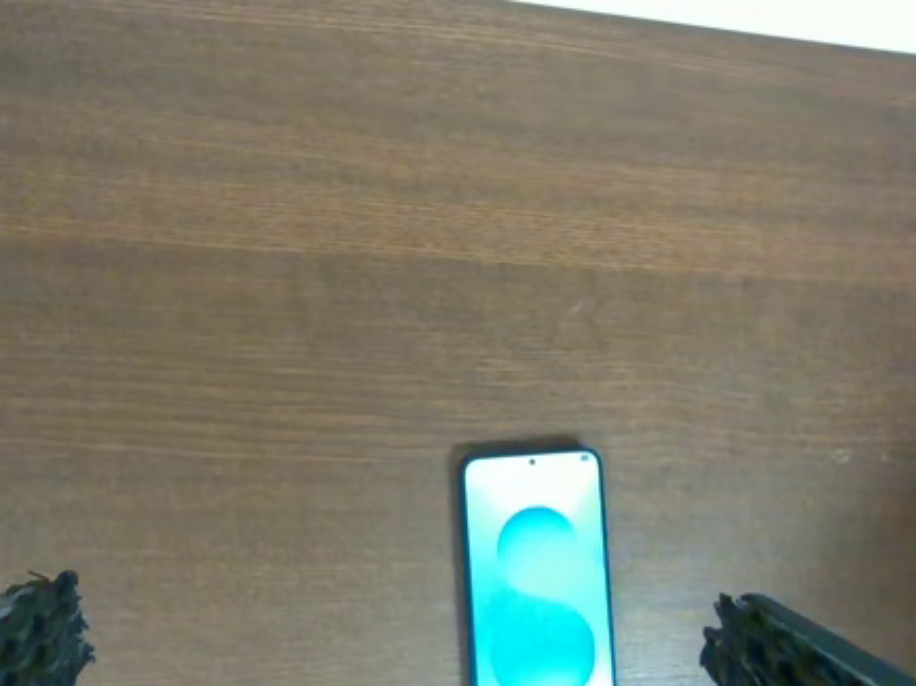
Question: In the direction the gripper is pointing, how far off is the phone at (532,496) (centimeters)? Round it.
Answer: approx. 22 centimeters

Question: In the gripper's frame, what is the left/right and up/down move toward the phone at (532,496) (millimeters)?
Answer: 63 millimeters to the right; 135 millimeters down

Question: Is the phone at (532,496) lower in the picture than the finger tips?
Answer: no

